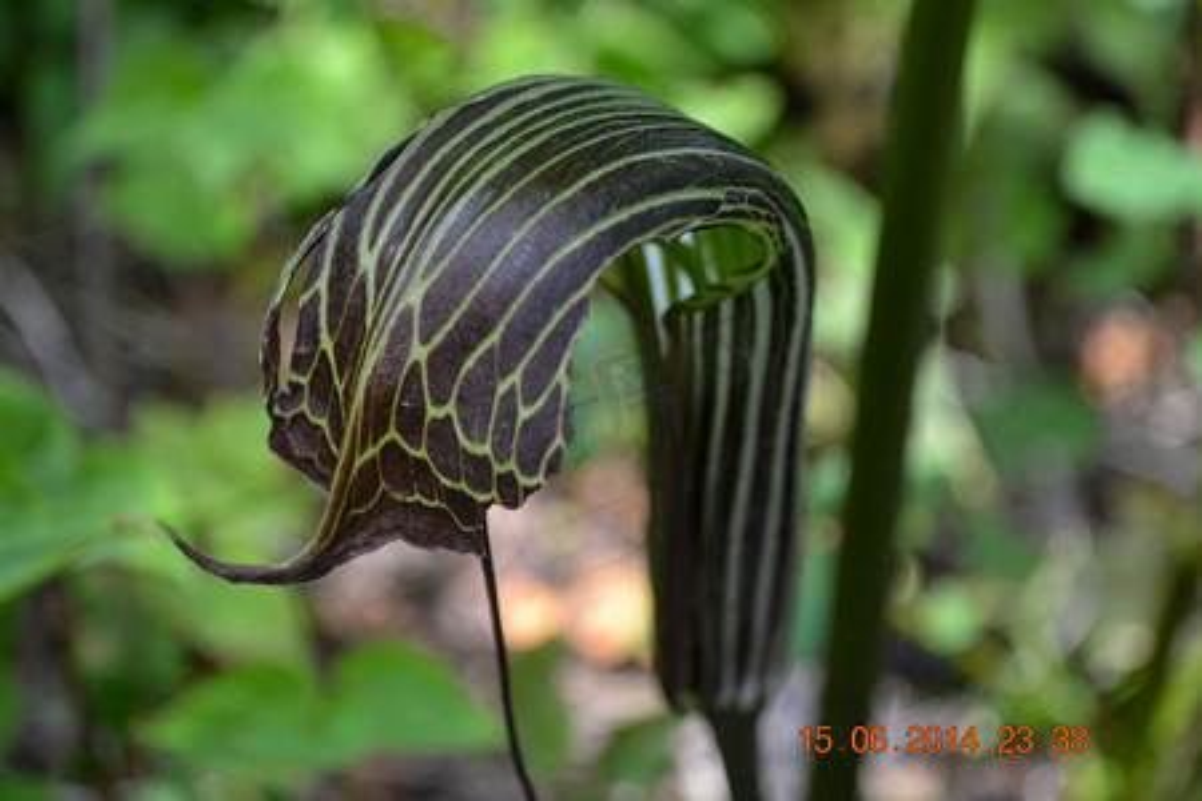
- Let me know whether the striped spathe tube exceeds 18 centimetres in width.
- No.
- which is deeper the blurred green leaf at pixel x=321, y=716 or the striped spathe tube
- The blurred green leaf sits farther back.
